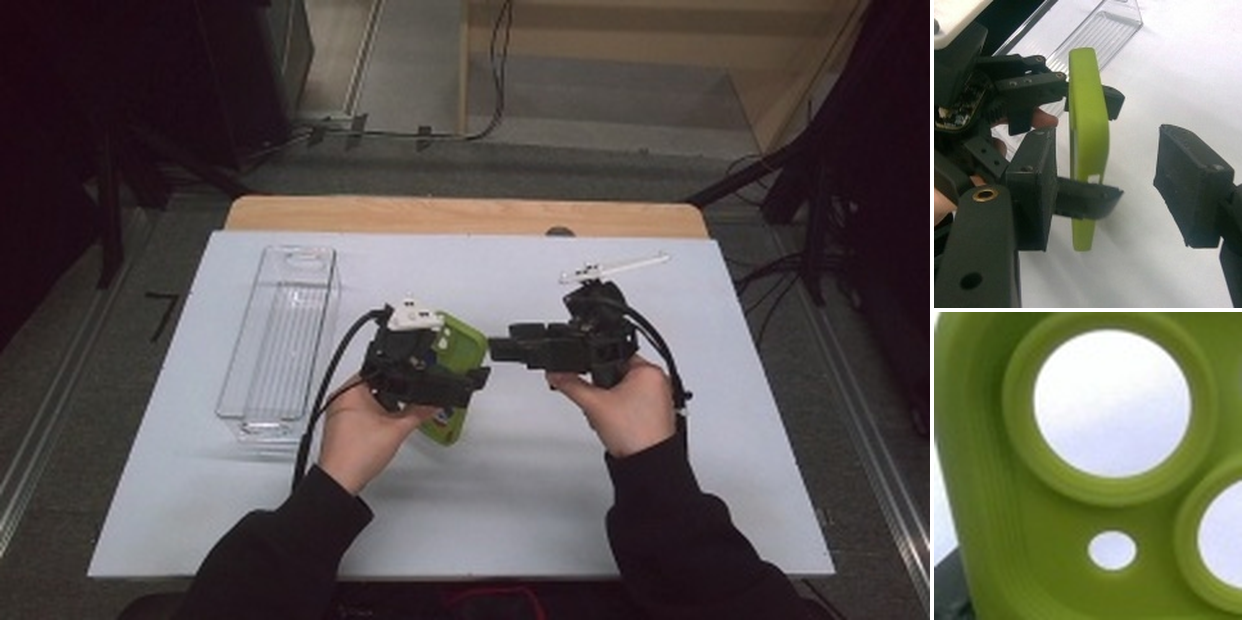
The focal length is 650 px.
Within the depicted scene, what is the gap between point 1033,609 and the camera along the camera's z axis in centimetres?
6.5

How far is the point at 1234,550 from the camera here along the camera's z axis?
0.718 feet

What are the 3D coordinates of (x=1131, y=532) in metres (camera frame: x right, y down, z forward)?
(0.004, 0.006, 0.063)

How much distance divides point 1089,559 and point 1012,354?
0.020m

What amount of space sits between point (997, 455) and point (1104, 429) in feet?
0.636

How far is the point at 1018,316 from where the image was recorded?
57 mm

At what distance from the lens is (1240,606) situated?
6.1cm

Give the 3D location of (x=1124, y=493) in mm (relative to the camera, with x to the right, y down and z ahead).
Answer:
(4, 3, 61)

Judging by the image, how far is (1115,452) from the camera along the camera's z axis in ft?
0.811

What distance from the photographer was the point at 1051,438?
252mm

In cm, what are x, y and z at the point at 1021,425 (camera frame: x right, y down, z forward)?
(-0.5, -0.3, 5.9)

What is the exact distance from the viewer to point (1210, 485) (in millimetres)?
60

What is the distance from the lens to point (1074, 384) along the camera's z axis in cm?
26.9

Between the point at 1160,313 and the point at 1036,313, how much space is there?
0.033ft

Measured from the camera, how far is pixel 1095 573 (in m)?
0.065
